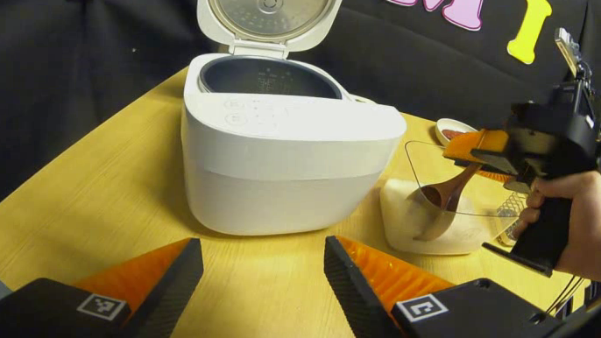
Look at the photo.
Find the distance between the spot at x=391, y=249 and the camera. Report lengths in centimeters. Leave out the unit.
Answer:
37.6
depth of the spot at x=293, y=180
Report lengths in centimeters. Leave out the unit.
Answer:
25.4
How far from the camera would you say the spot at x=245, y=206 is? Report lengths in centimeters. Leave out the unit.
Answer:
27.2
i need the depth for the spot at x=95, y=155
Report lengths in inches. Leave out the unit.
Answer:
14.3
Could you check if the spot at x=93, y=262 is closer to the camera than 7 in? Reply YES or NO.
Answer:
NO
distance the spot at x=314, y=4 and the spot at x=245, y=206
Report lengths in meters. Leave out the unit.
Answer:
0.381
